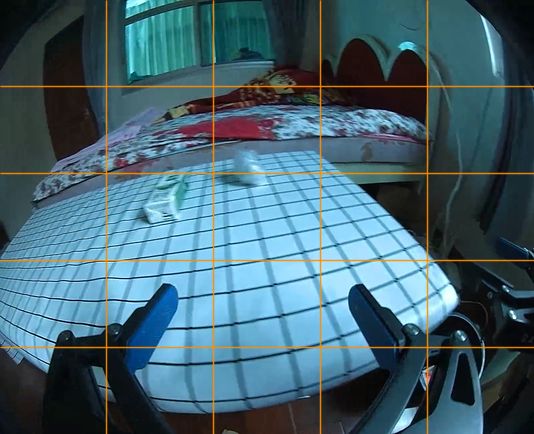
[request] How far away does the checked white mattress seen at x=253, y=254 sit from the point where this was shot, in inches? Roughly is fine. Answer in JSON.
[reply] {"estimate_in": 10}
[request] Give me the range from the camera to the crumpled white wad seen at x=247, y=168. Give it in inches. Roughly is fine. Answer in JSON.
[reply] {"estimate_in": 15}
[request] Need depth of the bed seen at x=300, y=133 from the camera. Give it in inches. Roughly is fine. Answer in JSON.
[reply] {"estimate_in": 23}
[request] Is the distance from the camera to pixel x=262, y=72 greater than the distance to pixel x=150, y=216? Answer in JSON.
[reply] {"estimate": true}
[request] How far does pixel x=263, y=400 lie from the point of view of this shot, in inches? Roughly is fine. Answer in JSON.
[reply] {"estimate_in": 5}
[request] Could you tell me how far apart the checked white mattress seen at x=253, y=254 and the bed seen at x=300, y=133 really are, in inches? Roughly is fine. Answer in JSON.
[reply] {"estimate_in": 19}
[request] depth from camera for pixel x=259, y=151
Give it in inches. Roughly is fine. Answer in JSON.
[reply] {"estimate_in": 24}
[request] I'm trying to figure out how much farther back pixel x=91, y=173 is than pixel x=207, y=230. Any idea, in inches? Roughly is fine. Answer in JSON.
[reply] {"estimate_in": 9}
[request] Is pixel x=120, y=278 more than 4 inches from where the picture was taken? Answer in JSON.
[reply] {"estimate": true}
